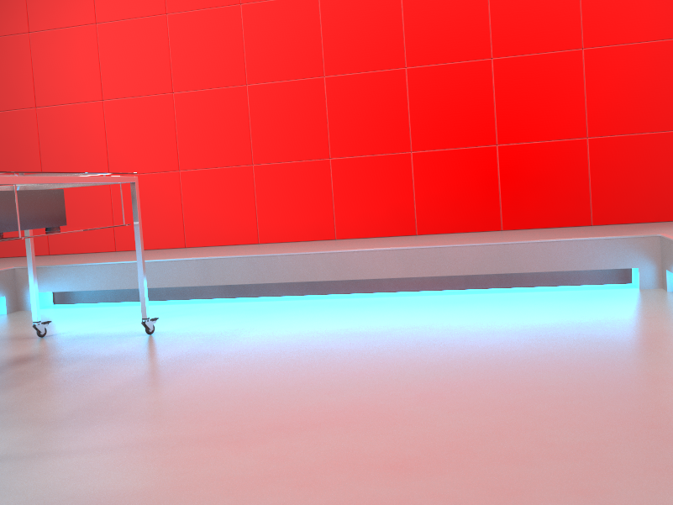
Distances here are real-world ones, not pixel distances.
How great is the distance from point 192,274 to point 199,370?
1.57 m

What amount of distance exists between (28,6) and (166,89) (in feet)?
3.77

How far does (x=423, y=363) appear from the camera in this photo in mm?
2350

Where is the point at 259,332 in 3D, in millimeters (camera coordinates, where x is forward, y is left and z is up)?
(3064, 317, -327)

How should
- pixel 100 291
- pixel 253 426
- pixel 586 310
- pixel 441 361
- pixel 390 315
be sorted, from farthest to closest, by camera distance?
pixel 100 291
pixel 390 315
pixel 586 310
pixel 441 361
pixel 253 426

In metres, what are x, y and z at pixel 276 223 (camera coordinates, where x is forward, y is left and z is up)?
(4.67, 0.37, 0.18)

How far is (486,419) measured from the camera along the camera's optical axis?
5.79 ft

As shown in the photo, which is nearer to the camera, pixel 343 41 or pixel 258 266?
pixel 258 266

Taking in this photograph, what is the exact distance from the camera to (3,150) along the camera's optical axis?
5041 mm

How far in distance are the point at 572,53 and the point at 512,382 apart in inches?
107

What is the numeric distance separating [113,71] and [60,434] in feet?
11.3

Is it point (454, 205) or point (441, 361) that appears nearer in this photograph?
point (441, 361)

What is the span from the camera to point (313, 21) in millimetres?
4490

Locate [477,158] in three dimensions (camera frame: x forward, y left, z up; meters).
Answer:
(4.36, -0.83, 0.55)

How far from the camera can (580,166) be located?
425 centimetres

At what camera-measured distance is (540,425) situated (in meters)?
1.70

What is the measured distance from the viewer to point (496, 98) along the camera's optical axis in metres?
4.30

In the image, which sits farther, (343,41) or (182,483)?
(343,41)

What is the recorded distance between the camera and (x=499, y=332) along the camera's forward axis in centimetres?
274

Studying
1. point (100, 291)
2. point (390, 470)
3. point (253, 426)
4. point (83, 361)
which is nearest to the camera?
point (390, 470)

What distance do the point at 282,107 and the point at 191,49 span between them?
71 centimetres

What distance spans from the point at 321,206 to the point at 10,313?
1.89 m

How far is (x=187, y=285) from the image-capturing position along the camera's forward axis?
13.0 feet
